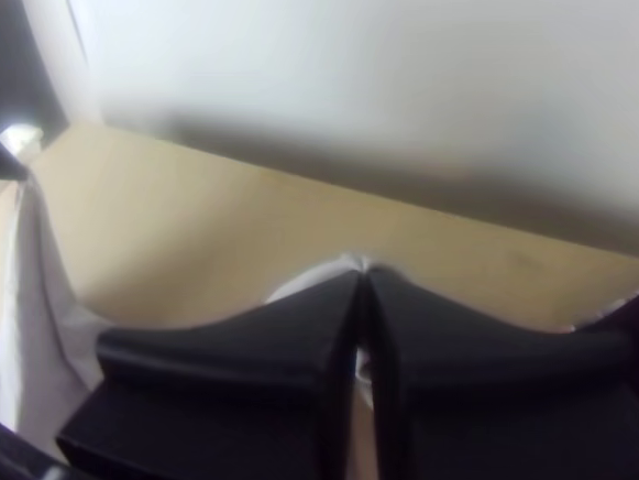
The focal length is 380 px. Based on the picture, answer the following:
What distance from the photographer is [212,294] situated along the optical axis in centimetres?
36.5

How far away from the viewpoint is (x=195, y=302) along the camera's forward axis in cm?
36.1

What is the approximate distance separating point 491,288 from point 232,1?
0.576 m

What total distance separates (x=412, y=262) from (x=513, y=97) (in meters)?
0.272

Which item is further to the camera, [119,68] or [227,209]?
[119,68]

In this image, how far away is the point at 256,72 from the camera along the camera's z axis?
2.041 feet

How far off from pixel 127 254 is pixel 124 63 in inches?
27.40

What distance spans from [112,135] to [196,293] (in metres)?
0.434

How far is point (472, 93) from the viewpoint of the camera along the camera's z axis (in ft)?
1.476

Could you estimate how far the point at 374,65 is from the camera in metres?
0.497

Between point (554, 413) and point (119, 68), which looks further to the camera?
point (119, 68)

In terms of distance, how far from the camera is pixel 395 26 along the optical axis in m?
0.434

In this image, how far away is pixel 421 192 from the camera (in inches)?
25.10

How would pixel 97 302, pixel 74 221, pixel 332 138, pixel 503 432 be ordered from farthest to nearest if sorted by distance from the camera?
pixel 332 138
pixel 74 221
pixel 97 302
pixel 503 432

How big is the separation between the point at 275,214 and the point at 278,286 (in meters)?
0.098

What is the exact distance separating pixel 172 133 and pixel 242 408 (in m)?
1.012

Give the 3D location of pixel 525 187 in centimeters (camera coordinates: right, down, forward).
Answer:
(31.6, -7.4, 51.9)

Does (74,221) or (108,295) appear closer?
(108,295)

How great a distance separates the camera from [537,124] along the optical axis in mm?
433

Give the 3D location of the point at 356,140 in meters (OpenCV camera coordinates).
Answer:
(0.062, -0.168, 0.624)

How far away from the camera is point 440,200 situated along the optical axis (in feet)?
2.064

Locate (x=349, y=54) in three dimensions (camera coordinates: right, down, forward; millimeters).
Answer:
(39, -269, 503)

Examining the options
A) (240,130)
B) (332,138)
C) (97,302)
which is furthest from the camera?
(240,130)
